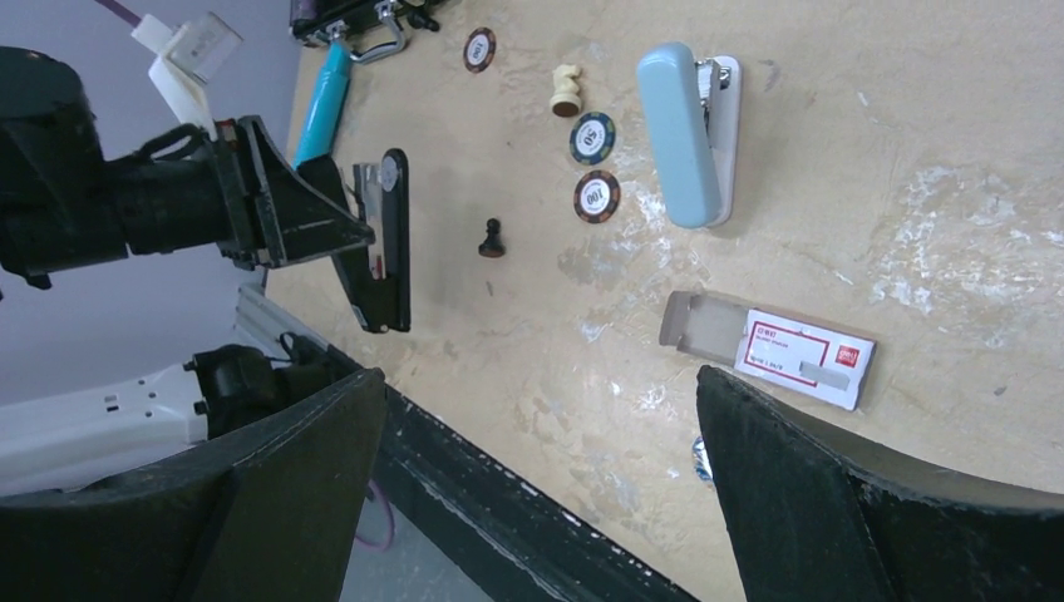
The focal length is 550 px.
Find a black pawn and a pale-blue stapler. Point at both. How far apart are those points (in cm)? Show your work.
Black pawn: at (493, 250), depth ≈ 46.1 cm
Pale-blue stapler: at (689, 88), depth ≈ 28.5 cm
Gap in the image plane ≈ 13.6 cm
Depth gap = 46.1 - 28.5 = 17.6 cm
Total distance = √(gap in the image plane² + depth gap²) = √(13.6² + 17.6²) = 22.2 cm
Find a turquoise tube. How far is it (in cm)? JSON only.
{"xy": [334, 75], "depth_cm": 61.5}
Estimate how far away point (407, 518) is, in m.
0.55
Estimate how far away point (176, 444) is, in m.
0.49
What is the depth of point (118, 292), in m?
0.70
